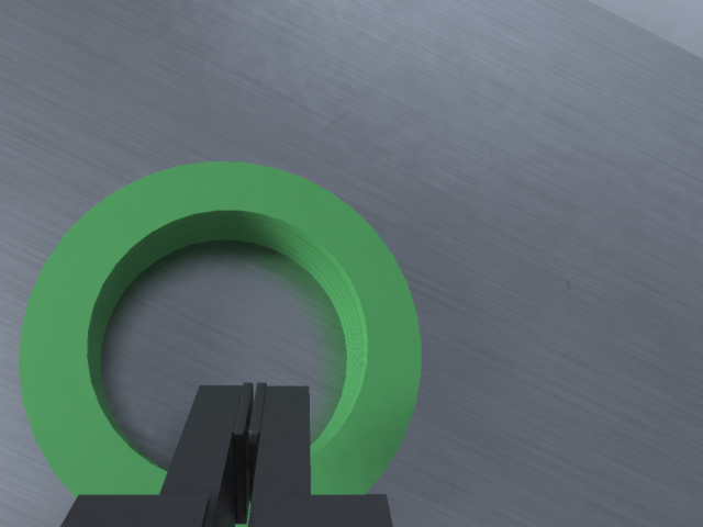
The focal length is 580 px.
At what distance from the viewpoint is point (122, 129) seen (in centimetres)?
19.4

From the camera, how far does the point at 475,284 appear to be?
209 millimetres

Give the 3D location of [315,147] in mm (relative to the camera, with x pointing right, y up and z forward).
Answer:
(-13, 42, 211)

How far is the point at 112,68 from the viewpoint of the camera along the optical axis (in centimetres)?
20.1

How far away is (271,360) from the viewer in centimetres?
18.1

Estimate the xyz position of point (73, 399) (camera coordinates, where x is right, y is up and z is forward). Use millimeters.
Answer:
(-70, -34, 141)

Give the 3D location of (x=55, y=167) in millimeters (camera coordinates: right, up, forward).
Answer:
(-97, 31, 184)

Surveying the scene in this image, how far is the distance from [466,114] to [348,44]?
5.5 centimetres

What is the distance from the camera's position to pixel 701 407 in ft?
0.707

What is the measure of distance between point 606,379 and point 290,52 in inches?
6.59

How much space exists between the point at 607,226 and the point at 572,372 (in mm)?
63

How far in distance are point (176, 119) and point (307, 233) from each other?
70 mm

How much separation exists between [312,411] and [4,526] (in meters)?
0.089

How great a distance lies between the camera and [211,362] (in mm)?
176

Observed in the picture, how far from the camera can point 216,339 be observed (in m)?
0.179

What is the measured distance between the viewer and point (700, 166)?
0.839ft

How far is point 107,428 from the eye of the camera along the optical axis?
141 millimetres
